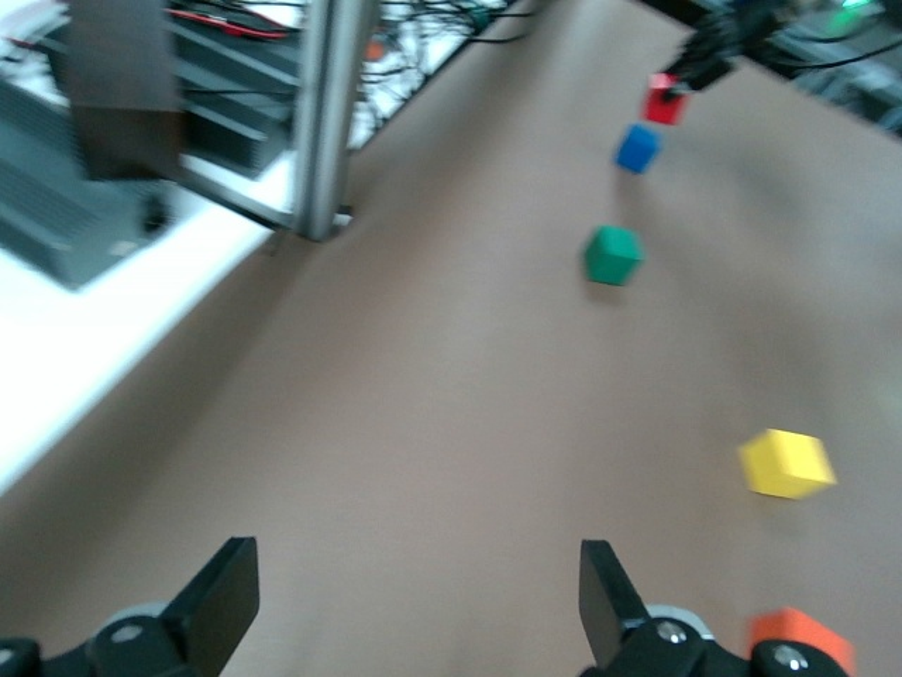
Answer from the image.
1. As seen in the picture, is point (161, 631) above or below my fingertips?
below
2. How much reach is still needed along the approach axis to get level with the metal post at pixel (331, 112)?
approximately 30 cm
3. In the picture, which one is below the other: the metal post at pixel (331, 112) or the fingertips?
the fingertips
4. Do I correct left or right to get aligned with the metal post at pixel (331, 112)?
left
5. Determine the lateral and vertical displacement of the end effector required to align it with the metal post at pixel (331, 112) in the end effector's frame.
left 9 cm, then up 23 cm
